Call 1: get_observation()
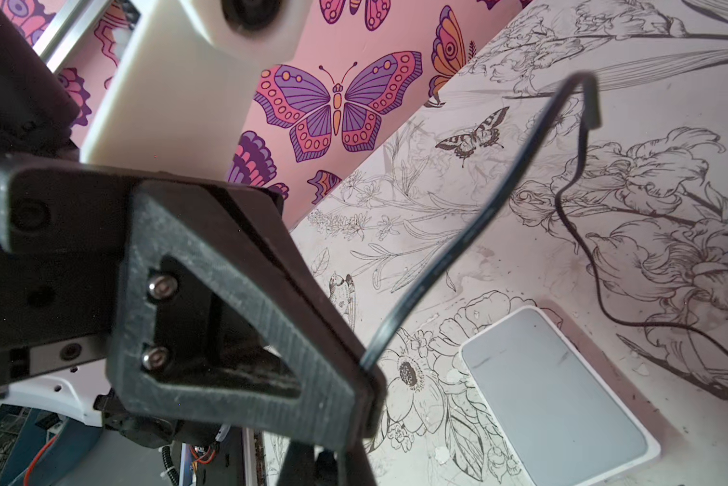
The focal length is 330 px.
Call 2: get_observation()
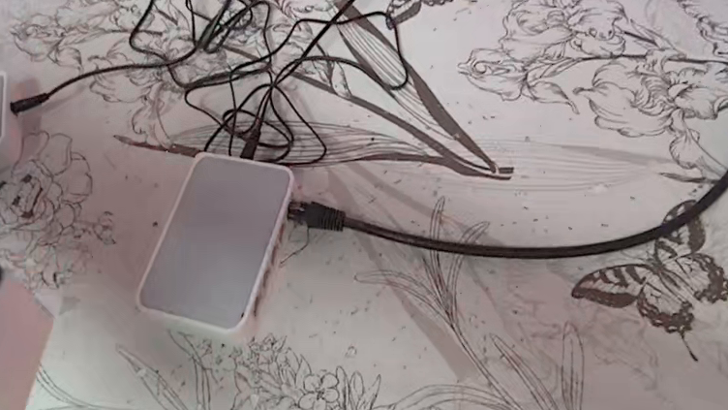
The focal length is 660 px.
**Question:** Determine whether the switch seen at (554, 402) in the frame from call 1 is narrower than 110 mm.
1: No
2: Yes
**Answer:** 2: Yes

